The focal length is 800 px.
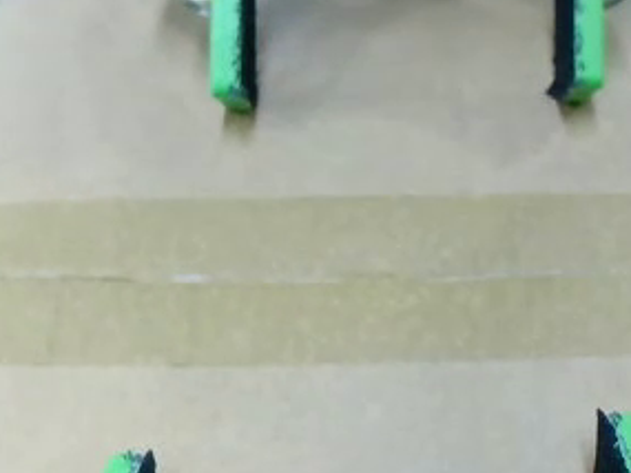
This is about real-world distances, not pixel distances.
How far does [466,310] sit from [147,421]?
0.08m

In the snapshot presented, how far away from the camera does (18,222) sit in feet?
0.72

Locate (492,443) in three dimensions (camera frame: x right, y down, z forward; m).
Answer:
(0.036, 0.043, 0.159)

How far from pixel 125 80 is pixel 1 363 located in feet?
0.33

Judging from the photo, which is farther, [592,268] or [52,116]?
[52,116]

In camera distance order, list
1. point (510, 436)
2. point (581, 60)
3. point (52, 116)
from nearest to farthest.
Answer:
1. point (510, 436)
2. point (581, 60)
3. point (52, 116)

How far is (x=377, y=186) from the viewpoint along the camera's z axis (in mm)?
210

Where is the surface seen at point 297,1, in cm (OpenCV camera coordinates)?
(-0.6, -7.8, 26.0)

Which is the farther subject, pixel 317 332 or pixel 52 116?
pixel 52 116

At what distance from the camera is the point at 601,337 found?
0.565ft

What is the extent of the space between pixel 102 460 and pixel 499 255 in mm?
104

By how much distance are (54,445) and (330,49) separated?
142mm

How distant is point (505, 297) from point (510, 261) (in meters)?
0.01

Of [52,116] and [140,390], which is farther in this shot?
[52,116]

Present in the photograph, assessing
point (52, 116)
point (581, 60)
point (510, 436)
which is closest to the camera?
point (510, 436)

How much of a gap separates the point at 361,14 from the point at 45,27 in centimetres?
11.3

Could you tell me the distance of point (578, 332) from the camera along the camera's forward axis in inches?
6.86

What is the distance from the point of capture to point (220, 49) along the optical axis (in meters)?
0.22

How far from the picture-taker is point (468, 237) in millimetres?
195

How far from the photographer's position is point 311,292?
192 millimetres

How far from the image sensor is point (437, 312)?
183mm

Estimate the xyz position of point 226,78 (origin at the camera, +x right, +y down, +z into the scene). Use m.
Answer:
(-0.024, -0.043, 0.215)

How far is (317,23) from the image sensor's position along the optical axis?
0.25 m
